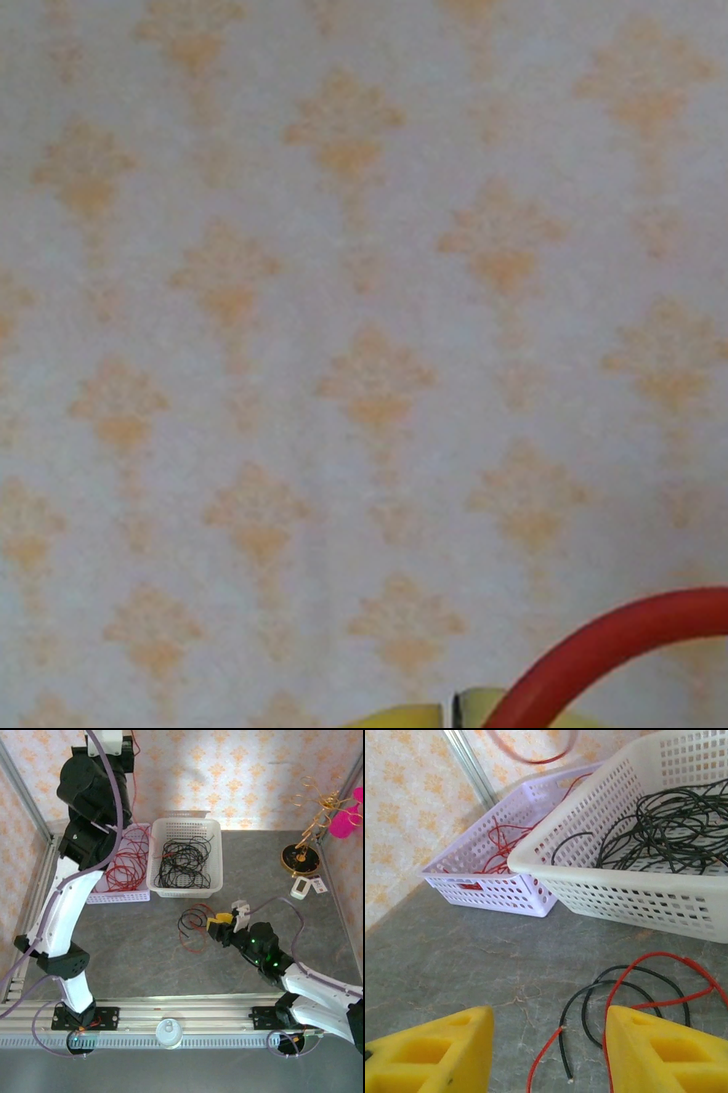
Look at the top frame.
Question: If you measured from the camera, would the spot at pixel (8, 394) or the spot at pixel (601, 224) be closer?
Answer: The spot at pixel (601, 224).

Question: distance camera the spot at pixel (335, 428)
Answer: 20.5 inches.

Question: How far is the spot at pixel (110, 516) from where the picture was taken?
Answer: 22.5 inches.

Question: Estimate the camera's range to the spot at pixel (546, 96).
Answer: 18.3 inches.

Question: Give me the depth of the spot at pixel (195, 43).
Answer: 20.4 inches.

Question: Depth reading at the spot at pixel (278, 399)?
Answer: 20.9 inches.

